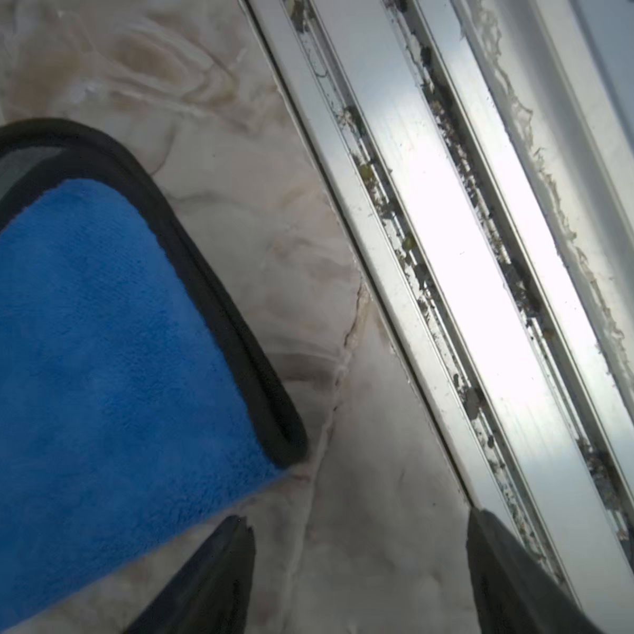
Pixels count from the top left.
The shiny metal rail at (x=463, y=273) has a depth from the camera of 0.125 meters.
Looking through the wrist camera, the vertical separation between the gripper's forward line and the shiny metal rail at (x=463, y=273) is 0.047 meters up.
To reach the shiny metal rail at (x=463, y=273), the hand has to go right.
